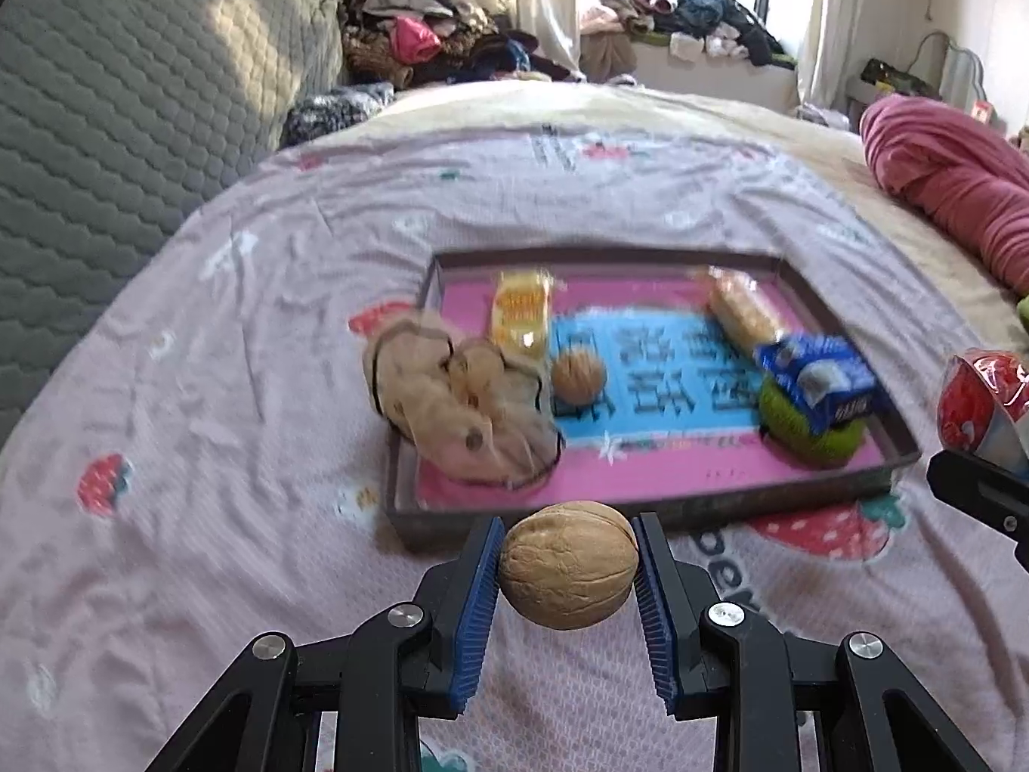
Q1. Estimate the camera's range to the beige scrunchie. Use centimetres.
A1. roughly 21.0 cm

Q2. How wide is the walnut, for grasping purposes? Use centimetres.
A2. roughly 3.1 cm

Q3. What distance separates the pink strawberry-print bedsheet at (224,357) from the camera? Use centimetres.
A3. roughly 28.6 cm

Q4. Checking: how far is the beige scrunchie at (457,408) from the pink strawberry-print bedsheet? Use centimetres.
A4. roughly 23.1 cm

